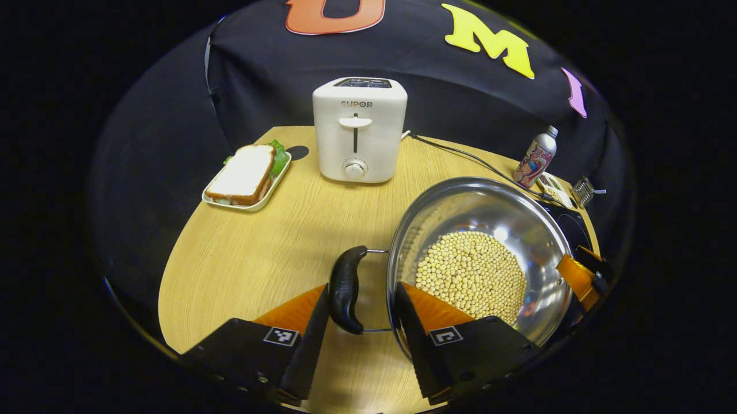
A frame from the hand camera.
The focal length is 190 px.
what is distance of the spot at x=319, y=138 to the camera 22.2cm from the camera.
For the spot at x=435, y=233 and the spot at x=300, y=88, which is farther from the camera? I think the spot at x=300, y=88.
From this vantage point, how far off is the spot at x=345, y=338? Roughly 13.8cm from the viewpoint.
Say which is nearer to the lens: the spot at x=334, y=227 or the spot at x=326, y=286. The spot at x=326, y=286 is closer to the camera.
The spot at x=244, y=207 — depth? Close to 21.4cm.
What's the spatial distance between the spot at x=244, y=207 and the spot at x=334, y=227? That's roughly 13.2cm.
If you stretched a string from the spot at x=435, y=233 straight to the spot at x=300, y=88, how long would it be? It's about 51.9cm.
